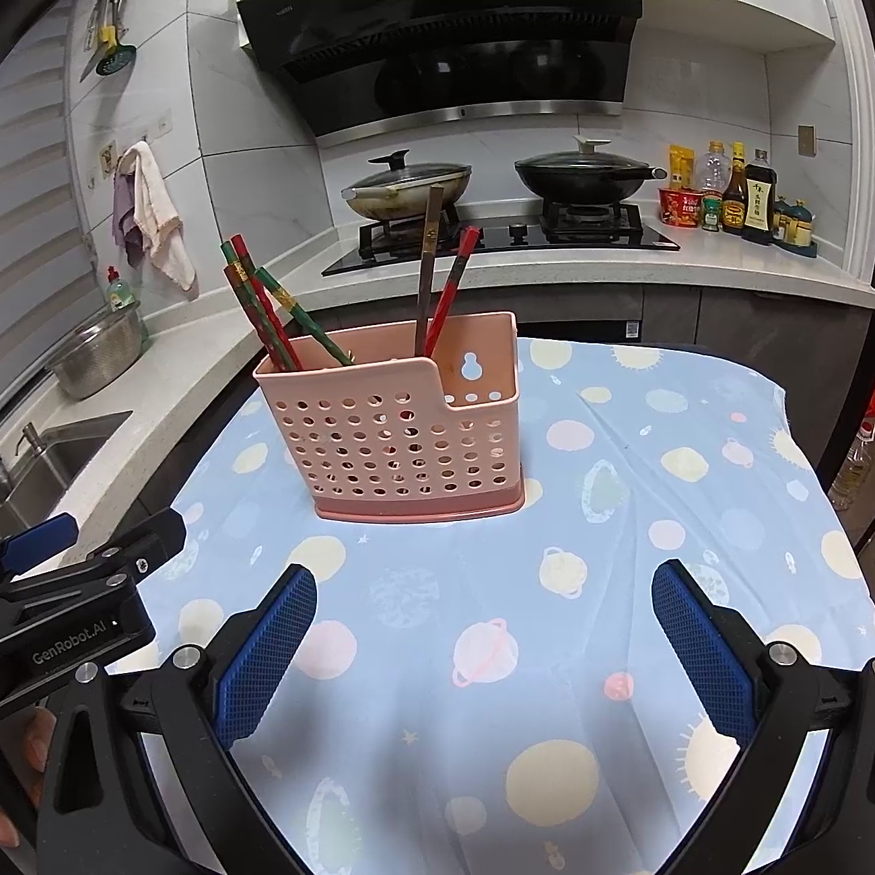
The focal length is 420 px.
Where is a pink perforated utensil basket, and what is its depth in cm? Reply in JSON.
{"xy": [394, 435], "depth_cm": 28.2}
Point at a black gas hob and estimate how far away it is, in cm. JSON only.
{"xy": [615, 226], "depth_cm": 82.5}
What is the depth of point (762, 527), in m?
0.288
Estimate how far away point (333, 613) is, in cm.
27.2
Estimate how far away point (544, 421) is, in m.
0.418
